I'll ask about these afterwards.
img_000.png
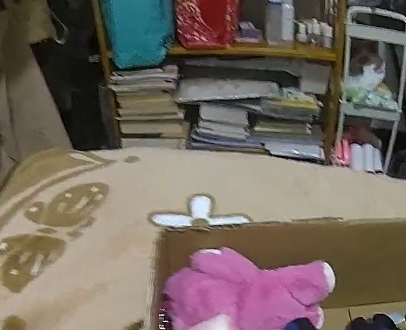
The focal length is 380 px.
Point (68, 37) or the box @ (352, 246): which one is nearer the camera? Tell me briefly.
The box @ (352, 246) is closer.
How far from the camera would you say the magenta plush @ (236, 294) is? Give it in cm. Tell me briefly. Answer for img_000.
Estimated at 23.3 cm.
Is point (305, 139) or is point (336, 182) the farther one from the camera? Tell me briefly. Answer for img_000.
Probably point (305, 139).
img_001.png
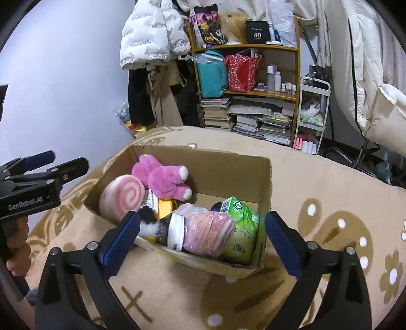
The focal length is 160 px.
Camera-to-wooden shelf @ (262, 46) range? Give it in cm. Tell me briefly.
The camera is 64.9 cm from the wooden shelf @ (262, 46).
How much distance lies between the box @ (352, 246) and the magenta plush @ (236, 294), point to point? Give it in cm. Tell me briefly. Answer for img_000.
Estimated: 9.7 cm.
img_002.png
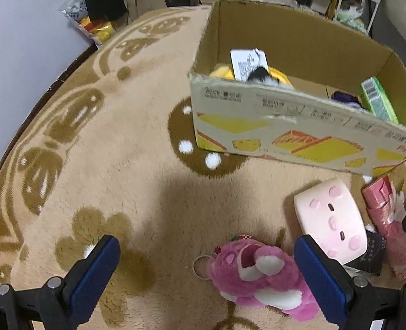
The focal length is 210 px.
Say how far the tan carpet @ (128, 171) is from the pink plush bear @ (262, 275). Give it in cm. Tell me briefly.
Close to 17.2 cm.
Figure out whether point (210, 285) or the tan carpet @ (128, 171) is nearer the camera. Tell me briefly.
Should be point (210, 285).
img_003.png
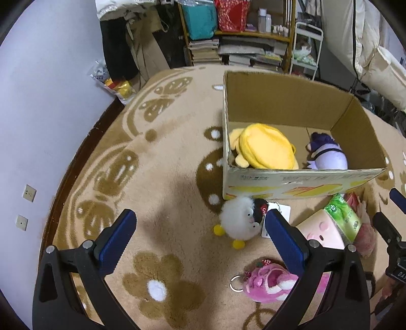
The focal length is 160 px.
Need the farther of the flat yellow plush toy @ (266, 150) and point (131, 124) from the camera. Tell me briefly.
I'd go with point (131, 124).
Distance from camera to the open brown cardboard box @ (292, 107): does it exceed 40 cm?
No
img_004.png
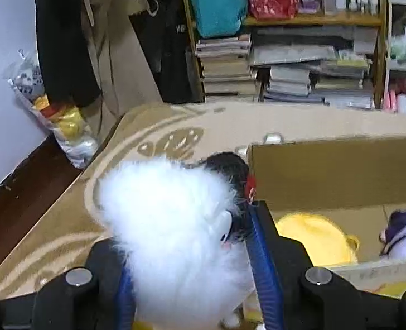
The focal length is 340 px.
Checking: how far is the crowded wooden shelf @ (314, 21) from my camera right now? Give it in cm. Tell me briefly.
It's about 103.0 cm away.
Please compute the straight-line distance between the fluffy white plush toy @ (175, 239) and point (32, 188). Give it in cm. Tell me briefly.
Straight line: 133.9 cm.
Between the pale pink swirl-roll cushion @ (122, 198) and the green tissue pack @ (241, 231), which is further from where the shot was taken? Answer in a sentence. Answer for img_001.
The pale pink swirl-roll cushion is the more distant one.
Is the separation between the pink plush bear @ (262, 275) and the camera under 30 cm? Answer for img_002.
Yes
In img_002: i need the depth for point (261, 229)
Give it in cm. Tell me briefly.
Approximately 19.6 cm.
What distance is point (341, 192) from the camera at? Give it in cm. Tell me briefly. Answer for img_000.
The camera is 48.2 cm from point (341, 192).
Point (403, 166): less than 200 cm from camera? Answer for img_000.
Yes
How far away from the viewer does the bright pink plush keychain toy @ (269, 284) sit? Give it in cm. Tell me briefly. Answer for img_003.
Estimated at 12.0 cm.
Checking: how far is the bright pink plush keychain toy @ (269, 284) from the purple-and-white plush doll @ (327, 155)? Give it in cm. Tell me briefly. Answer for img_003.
I get 19.2 cm.
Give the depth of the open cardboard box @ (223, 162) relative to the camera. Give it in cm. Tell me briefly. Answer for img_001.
Its depth is about 22.7 cm.
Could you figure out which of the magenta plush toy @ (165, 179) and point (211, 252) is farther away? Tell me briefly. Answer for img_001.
The magenta plush toy @ (165, 179) is more distant.
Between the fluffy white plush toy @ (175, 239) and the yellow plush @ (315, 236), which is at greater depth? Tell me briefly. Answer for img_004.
the yellow plush
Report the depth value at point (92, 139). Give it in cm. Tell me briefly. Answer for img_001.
The depth is 100.2 cm.
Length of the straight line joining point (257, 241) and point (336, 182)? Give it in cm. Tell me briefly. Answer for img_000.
Roughly 29.4 cm.
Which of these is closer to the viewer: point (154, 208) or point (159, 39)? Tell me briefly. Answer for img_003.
Point (154, 208) is the nearer one.
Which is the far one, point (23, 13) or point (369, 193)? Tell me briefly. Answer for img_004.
It would be point (23, 13).
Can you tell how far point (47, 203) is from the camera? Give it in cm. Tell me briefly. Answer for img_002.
Depth: 21.2 cm.
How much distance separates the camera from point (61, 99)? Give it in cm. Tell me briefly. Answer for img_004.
The depth is 109.2 cm.
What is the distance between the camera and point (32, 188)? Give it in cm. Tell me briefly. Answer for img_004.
Approximately 125.2 cm.
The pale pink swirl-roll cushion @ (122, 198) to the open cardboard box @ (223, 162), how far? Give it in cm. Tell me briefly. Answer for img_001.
I'd say 15.5 cm.
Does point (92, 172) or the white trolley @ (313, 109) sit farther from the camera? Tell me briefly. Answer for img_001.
The white trolley @ (313, 109) is the more distant one.
